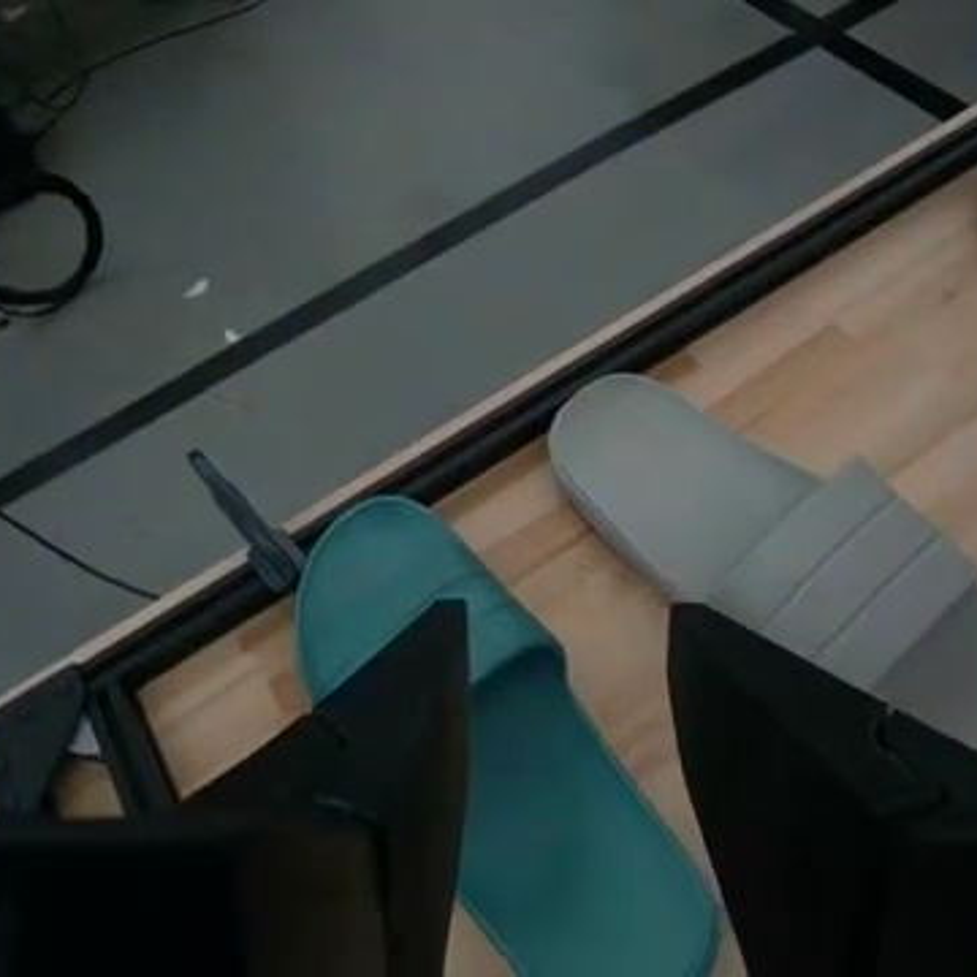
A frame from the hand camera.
[request] If the teal slide at (584, 894) is pushed straight away from the grey slide at (807, 554), which way does the teal slide at (584, 894) slide in the image, left or right?
[reply] left
[request] After rotating the frame by 180°, which direction from the teal slide at (584, 894), left or right, would you look to find the grey slide at (807, 554)?
[reply] left
